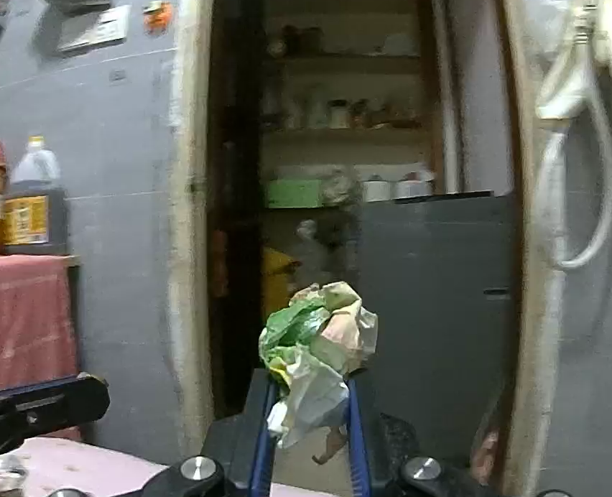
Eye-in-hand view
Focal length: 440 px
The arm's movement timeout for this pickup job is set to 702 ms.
Q1. How far into the scene is the spot at (505, 264), counting from the camera in cm?
A1. Its depth is about 116.2 centimetres.

Q2. The spot at (282, 108) and the spot at (198, 5): which is further from the camera?
A2. The spot at (282, 108).

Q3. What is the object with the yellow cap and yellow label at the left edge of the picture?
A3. It is a large plastic jug of dark liquid.

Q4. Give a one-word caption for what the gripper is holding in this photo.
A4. Wrapper

Q5. Identify the one closer to the camera: the hose @ (607, 164) or the open doorway @ (353, 141).
A5. I'd say the hose.

Q6. What's the distance from my viewpoint to the spot at (469, 445) in cm?
A6. It's 117.0 centimetres away.

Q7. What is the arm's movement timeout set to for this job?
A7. The movement timeout is set to 702 ms.

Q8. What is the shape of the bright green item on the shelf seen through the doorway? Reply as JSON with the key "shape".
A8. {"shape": "rectangular"}

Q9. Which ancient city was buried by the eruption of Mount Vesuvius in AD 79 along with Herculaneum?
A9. Pompeii was buried by that eruption along with Herculaneum.

